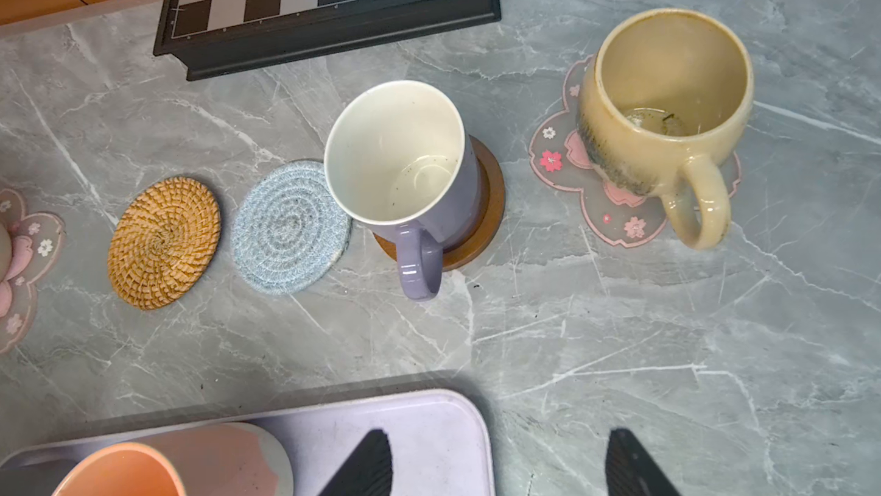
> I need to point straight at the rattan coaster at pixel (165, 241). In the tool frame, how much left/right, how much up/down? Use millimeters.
280 millimeters left / 89 millimeters down
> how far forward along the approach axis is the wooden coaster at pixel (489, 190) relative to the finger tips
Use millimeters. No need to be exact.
Approx. 228 millimeters
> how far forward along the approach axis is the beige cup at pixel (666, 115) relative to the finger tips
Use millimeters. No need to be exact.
Approx. 248 millimeters
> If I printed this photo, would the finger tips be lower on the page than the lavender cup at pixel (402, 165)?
Yes
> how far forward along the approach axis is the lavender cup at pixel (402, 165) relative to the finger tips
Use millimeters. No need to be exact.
Approx. 237 millimeters
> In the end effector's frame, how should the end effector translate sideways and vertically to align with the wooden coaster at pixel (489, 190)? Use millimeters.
3 millimeters left / 38 millimeters down
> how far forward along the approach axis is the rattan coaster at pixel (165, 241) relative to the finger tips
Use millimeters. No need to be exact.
Approx. 245 millimeters
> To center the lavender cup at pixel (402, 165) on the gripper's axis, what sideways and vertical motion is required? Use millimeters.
70 millimeters left / 22 millimeters down
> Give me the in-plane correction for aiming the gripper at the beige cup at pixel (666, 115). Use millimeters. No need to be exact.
132 millimeters right / 11 millimeters up
